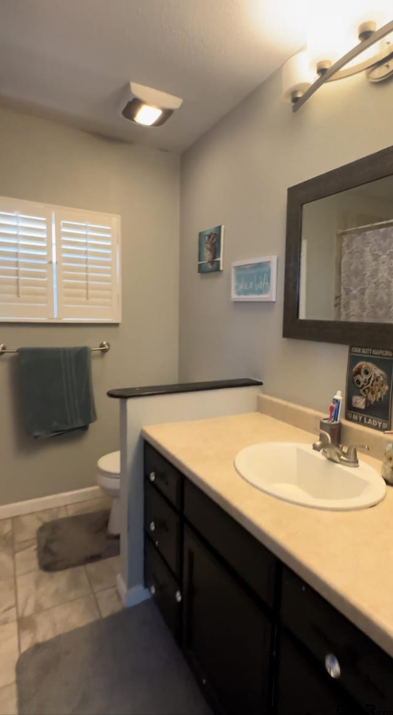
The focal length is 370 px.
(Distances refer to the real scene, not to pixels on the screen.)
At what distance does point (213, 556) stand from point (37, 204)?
2.05 metres

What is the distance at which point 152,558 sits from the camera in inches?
59.4

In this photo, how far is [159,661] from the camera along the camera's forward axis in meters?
1.37

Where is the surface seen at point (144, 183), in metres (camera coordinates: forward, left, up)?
(2.42, 0.34, 1.15)

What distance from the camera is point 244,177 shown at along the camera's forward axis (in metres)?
1.85

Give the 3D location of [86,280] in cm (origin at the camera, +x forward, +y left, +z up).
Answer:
(229, 69, 48)

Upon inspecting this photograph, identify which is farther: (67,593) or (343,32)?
(67,593)

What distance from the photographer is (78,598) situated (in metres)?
1.65

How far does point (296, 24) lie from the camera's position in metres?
1.36

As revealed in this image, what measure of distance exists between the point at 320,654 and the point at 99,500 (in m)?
2.03

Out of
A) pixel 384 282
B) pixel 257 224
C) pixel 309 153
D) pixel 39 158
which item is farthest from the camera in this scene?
pixel 39 158

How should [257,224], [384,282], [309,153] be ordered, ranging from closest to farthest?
[384,282], [309,153], [257,224]

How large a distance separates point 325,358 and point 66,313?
156 centimetres

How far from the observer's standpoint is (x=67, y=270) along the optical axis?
2.24 meters

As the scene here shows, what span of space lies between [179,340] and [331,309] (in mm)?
1414

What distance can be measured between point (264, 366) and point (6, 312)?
149 centimetres

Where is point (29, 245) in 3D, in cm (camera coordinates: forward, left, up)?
(212, 97, 65)

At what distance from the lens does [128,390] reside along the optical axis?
1.53 m

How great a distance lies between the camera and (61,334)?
2.29 m

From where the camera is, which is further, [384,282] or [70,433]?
[70,433]

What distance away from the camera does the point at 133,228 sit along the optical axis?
95.4 inches

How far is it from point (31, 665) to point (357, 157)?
2.15 meters

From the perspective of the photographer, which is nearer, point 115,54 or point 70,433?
point 115,54
